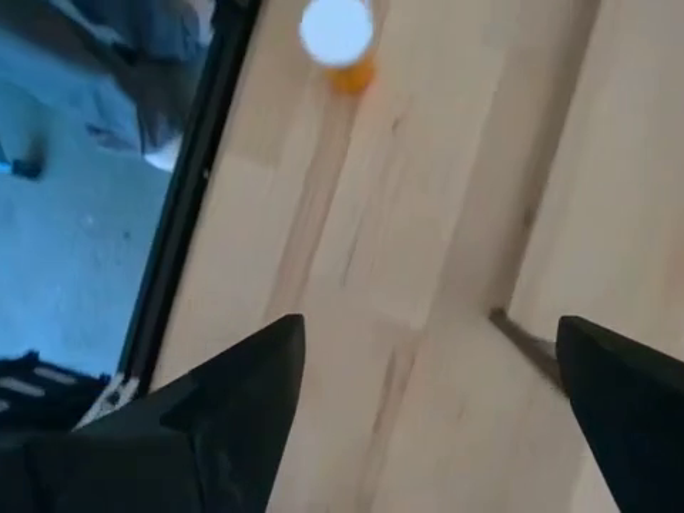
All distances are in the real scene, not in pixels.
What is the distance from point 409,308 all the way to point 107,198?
1108 millimetres

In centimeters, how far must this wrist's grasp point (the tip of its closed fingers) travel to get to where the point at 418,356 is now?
25.2

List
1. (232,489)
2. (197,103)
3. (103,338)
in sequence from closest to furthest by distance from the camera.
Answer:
(232,489) → (197,103) → (103,338)

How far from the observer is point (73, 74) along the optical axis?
3.166 ft

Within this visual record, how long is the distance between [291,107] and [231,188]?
78 mm

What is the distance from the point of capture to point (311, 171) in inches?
14.19

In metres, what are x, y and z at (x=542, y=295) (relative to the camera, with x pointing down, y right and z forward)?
(0.026, 0.132, 0.292)

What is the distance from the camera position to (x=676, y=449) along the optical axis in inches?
2.51

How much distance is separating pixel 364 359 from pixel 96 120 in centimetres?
96.7

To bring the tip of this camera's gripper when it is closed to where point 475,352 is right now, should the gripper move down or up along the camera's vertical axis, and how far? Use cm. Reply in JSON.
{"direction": "down", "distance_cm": 5.5}

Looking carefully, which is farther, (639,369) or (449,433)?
(449,433)

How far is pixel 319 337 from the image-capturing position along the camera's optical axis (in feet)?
1.18

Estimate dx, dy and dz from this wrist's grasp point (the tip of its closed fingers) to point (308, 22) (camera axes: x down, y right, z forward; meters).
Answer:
(-0.164, -0.042, 0.182)

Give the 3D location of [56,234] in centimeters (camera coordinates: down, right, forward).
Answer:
(-5.6, -72.5, 125.5)

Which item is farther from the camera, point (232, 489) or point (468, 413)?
point (468, 413)

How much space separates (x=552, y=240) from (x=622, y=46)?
135 millimetres

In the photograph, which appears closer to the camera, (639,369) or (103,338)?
(639,369)

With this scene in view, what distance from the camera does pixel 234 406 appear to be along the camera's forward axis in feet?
0.23

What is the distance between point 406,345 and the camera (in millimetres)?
351

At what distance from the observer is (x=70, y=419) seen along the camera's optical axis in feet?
1.53

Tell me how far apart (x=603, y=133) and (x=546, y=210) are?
63 millimetres

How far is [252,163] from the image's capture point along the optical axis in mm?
368

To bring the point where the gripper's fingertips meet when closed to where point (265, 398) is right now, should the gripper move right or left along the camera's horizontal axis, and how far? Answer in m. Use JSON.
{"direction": "left", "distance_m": 0.034}

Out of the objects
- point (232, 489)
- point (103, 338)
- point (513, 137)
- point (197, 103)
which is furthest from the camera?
point (103, 338)

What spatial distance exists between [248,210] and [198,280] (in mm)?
68

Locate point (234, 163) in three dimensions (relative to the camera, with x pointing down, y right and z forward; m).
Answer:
(-0.073, -0.082, 0.370)

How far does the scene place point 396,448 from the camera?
0.35 m
